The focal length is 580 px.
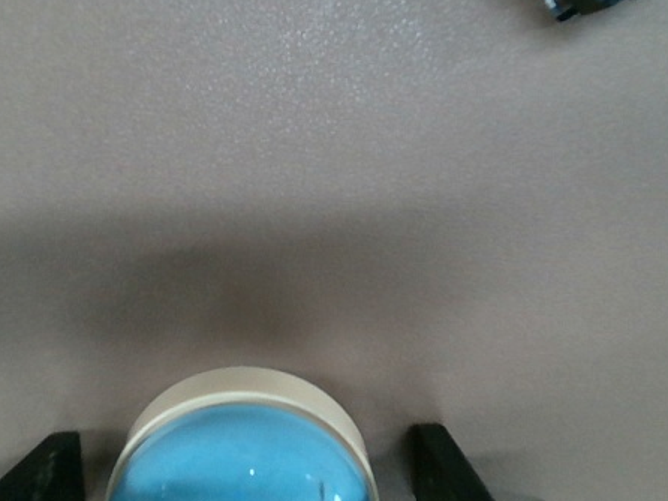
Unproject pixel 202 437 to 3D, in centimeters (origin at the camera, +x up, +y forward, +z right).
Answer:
(-3.9, 12.0, -2.7)

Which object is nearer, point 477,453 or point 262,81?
point 262,81

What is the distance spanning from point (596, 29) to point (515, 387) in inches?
3.37

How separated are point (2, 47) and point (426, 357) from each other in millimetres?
120

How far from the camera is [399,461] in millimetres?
147

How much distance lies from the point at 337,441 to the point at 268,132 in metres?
0.070

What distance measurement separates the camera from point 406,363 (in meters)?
0.143

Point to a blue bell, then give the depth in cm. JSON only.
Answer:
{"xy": [238, 485], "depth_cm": 11.5}

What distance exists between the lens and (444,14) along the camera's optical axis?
12.8 cm

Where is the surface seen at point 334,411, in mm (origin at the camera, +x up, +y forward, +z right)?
(-38, 139, 0)

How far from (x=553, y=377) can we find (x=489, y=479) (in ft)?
0.100

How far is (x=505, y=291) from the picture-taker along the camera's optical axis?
0.142 metres

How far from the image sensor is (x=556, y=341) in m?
0.146

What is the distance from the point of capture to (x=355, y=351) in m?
0.141

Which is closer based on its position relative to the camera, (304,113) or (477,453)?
(304,113)

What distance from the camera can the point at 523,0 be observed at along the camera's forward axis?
0.129 m

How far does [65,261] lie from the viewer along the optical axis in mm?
129
